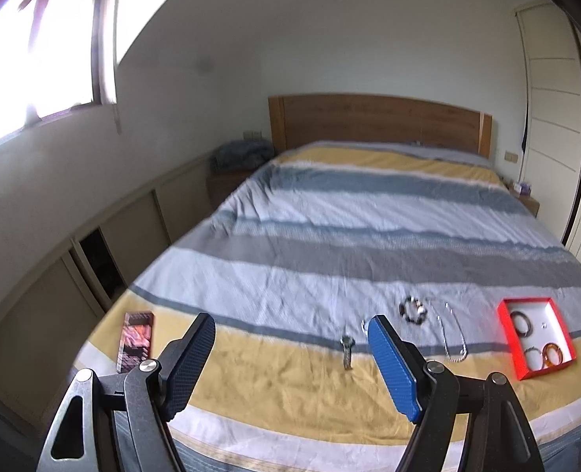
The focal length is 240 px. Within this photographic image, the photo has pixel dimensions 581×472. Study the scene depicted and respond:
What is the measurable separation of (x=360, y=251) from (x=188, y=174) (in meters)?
1.403

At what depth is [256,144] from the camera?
6.117 feet

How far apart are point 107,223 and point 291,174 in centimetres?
103.6

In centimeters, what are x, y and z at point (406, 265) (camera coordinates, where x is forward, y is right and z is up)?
(58.5, 30.4, -7.3)

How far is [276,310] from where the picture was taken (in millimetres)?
479

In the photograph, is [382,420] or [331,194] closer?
[382,420]

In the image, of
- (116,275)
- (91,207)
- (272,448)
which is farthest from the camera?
(116,275)

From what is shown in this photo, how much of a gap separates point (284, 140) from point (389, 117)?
86.1cm

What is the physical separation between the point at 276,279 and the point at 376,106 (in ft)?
5.382

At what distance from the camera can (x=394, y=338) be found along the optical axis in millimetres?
90

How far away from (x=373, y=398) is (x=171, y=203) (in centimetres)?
154.8

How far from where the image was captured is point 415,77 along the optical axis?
1.404 m

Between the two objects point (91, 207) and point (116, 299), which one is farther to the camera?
point (116, 299)

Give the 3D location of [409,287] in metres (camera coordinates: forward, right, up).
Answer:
(0.513, 0.279, -0.117)

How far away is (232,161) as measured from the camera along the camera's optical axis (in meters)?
1.797

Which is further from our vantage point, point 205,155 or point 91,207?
point 205,155

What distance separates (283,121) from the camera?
5.945 feet

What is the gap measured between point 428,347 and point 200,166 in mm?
1804

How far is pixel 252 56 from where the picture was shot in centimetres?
160.1

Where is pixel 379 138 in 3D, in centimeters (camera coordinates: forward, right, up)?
(168.5, 68.4, 76.4)

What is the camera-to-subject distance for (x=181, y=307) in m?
0.481

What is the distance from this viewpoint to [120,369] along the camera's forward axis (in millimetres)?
339

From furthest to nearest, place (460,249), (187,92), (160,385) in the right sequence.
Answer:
(187,92) > (460,249) > (160,385)
